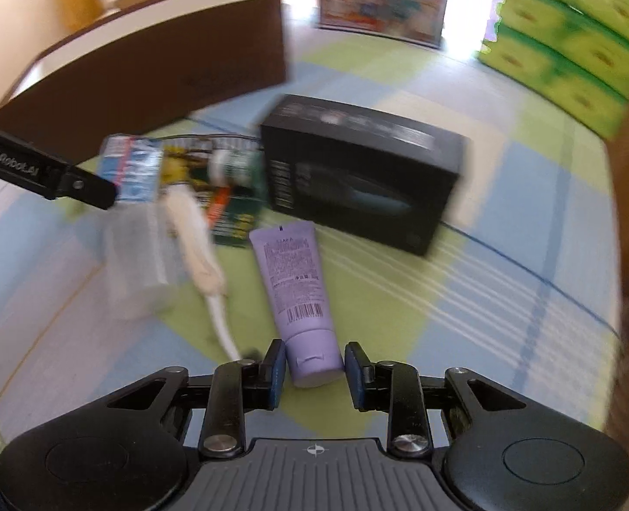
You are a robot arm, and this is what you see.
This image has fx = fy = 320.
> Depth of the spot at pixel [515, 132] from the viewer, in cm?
Approximately 30.9 centimetres.
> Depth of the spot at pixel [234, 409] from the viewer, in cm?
Approximately 6.9 centimetres.
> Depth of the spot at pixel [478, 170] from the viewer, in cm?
Approximately 26.8 centimetres.
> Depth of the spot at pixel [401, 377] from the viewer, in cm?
Approximately 8.6 centimetres.
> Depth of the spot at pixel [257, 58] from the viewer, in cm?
Approximately 30.8 centimetres.
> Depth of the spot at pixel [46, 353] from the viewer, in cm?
Approximately 17.4 centimetres.
